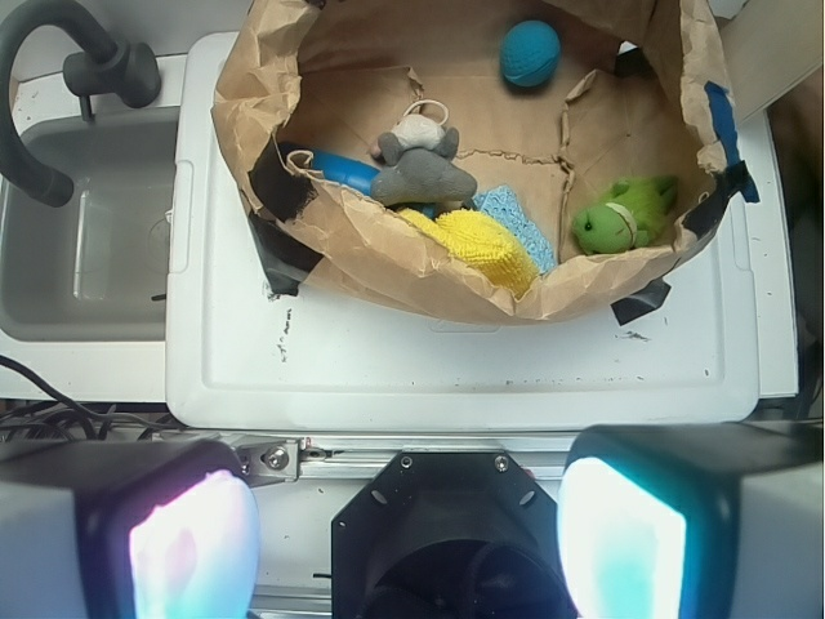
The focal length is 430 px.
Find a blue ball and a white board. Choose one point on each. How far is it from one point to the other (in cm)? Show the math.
Blue ball: at (530, 54), depth ≈ 26.4 cm
White board: at (450, 369), depth ≈ 27.9 cm
Difference across the image ≈ 20.9 cm
Depth difference = 27.9 - 26.4 = 1.5 cm
Total distance = √(difference across the image² + depth difference²) = √(20.9² + 1.5²) = 21.0 cm
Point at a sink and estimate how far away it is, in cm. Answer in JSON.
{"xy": [83, 231], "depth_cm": 36.9}
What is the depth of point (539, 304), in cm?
16.1
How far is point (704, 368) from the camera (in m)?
0.273
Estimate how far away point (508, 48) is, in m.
0.270
